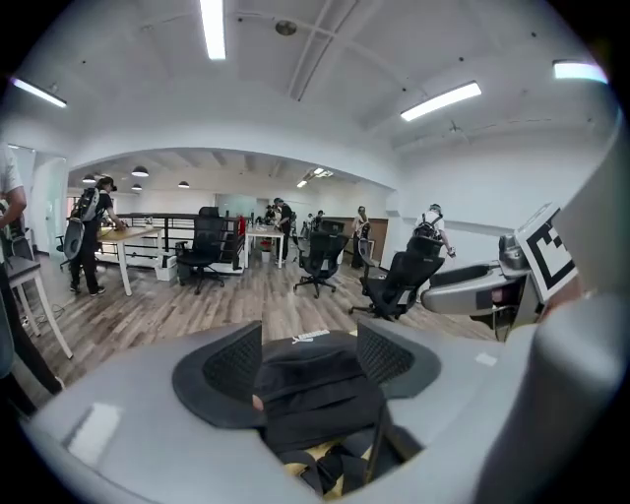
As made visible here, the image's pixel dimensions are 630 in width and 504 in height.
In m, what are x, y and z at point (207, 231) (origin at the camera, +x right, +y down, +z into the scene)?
(-1.650, -0.286, 2.061)

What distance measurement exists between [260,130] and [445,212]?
3964mm

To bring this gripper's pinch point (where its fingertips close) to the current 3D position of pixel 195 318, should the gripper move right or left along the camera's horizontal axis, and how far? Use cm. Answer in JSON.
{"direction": "left", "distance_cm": 127.4}

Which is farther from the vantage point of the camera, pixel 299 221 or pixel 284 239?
pixel 299 221

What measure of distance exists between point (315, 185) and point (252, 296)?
502.0 cm

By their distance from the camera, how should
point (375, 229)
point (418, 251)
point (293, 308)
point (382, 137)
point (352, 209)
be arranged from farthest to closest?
point (352, 209) → point (375, 229) → point (382, 137) → point (293, 308) → point (418, 251)

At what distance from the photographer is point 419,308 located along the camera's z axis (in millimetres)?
2028

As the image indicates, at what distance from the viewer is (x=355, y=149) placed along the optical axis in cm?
288.5

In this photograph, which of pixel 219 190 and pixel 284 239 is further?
pixel 219 190

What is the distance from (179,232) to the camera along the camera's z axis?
2.253 m

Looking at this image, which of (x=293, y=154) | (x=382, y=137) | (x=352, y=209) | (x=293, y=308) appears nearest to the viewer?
(x=293, y=308)

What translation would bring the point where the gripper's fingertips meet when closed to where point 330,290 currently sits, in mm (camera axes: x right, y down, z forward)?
(313, 650, 2355)

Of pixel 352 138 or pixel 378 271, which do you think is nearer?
pixel 352 138

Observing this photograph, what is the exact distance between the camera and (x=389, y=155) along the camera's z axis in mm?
3203

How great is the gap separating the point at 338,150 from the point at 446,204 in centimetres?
254.4

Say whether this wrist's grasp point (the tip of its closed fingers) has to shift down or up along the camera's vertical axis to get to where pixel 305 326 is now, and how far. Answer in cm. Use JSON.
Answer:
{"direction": "down", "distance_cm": 78.7}

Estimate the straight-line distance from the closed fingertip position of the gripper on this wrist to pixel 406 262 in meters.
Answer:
1.254

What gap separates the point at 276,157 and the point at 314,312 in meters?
2.710

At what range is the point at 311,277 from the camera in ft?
8.322

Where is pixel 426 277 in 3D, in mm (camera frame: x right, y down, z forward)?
(1078, 256, 1171)

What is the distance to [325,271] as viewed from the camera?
2125mm

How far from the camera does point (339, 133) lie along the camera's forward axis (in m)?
2.682

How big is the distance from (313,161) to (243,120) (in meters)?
1.542

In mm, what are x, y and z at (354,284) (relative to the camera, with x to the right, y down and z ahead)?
(867, 704, 2850)

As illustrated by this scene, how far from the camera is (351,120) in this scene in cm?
268.2

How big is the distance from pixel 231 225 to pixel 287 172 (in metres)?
3.684

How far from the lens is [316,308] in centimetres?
189.5
